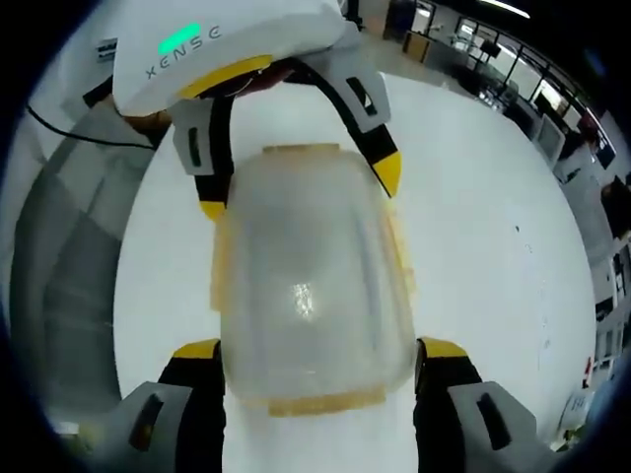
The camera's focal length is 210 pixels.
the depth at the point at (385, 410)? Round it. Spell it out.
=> five inches
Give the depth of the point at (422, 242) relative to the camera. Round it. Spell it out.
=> eight inches
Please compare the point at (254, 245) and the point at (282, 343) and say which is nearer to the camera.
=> the point at (282, 343)
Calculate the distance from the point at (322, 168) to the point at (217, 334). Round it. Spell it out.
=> seven inches
